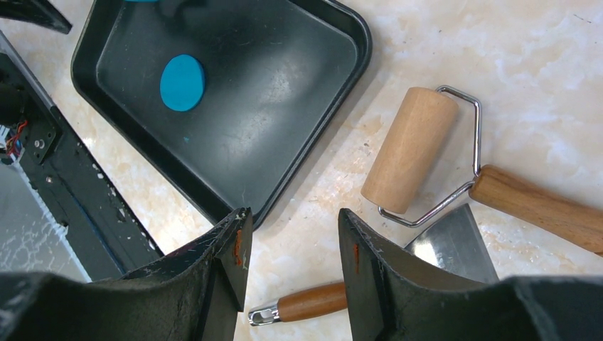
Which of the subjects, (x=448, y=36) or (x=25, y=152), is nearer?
(x=448, y=36)

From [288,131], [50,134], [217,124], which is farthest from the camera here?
[50,134]

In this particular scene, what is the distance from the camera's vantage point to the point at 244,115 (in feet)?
1.072

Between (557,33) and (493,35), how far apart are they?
4.2cm

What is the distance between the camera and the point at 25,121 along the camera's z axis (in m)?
0.458

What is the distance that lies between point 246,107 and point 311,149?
3.76 inches

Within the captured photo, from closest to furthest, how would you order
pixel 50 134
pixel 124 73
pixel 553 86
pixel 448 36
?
pixel 553 86
pixel 448 36
pixel 124 73
pixel 50 134

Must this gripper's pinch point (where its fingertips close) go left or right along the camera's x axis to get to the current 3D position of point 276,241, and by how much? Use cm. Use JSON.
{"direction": "left", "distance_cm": 2.1}

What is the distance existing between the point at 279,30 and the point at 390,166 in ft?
0.596

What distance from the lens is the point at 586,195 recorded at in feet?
0.724

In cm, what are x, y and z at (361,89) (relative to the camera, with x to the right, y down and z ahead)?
(5.5, -7.6, 28.0)

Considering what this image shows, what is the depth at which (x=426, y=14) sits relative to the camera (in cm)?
25.9

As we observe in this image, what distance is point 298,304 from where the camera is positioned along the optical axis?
0.282 metres

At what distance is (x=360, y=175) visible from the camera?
0.282 m

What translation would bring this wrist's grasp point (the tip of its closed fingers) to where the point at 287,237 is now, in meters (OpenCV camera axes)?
(-0.010, 0.045, 0.162)

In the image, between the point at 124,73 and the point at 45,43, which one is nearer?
the point at 124,73

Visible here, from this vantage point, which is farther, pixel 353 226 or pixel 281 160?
pixel 281 160

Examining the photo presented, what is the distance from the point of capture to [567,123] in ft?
0.735

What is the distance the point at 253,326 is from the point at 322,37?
1.001 ft

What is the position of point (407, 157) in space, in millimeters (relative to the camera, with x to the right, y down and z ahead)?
(79, -11, 230)

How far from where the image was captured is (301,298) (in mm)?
285

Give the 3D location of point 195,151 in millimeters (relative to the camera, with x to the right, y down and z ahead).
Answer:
(-121, -24, 352)

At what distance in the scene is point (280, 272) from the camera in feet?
1.033

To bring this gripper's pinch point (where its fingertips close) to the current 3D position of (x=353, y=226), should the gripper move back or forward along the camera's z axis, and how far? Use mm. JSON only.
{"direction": "back", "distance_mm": 33}

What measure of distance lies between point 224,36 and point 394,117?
8.04 inches

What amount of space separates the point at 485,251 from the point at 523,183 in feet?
0.215

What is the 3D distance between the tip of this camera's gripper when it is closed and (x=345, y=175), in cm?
14.7
